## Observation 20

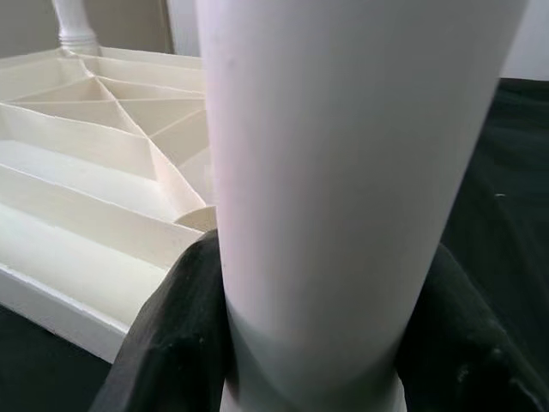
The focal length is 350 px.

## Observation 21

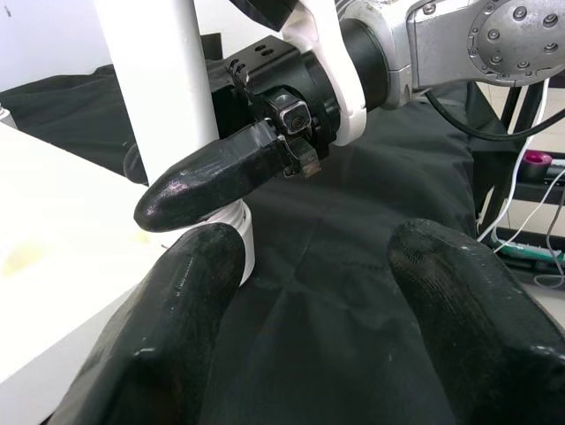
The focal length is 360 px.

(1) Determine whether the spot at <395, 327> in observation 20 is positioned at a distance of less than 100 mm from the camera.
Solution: yes
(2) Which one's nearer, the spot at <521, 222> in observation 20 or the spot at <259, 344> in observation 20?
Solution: the spot at <259, 344> in observation 20
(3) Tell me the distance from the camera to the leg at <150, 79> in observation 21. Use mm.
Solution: roughly 135 mm
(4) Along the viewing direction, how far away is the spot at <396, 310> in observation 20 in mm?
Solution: roughly 56 mm
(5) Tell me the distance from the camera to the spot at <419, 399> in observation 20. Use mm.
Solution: roughly 62 mm
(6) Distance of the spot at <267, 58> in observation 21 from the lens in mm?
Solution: roughly 150 mm
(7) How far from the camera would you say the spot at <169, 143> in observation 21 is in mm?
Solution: roughly 144 mm
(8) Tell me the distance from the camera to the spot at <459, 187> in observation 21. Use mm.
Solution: roughly 271 mm
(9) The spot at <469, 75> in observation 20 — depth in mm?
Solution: roughly 44 mm
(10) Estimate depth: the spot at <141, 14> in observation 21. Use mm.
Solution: roughly 124 mm
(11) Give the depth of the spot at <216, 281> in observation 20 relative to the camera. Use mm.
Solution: roughly 63 mm
